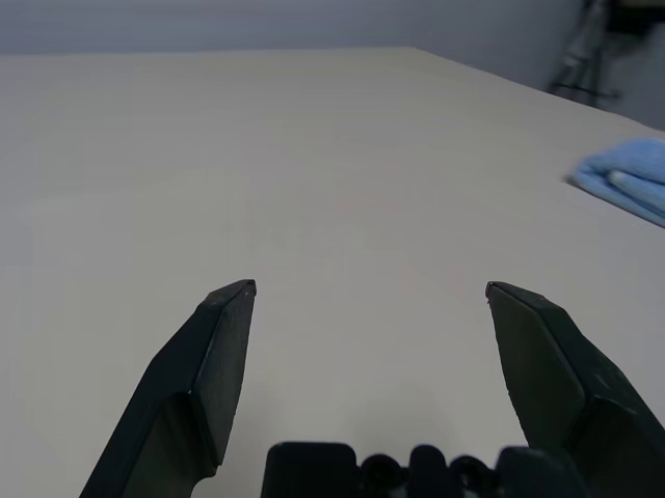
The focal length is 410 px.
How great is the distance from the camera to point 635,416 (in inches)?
2.74

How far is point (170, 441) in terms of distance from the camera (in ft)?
0.225

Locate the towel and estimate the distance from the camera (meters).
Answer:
[634,182], 0.419 meters

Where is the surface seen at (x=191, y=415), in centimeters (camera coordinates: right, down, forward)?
(-2.5, 2.9, 7.2)

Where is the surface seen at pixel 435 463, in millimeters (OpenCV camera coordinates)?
(16, 32, 62)

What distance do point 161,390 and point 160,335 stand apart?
204mm

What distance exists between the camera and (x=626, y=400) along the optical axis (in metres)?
0.073

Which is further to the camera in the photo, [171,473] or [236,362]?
[236,362]

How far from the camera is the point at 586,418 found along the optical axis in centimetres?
7.5

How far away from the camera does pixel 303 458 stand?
0.205ft

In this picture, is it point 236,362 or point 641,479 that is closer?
point 641,479

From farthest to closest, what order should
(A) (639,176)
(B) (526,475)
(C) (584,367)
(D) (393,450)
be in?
1. (A) (639,176)
2. (D) (393,450)
3. (C) (584,367)
4. (B) (526,475)

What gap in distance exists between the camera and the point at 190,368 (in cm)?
7.4

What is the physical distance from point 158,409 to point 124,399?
0.183 m

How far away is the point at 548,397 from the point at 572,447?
1.1 cm

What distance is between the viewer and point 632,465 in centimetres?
6.8

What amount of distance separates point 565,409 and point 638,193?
1.444 ft

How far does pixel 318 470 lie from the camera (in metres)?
0.061
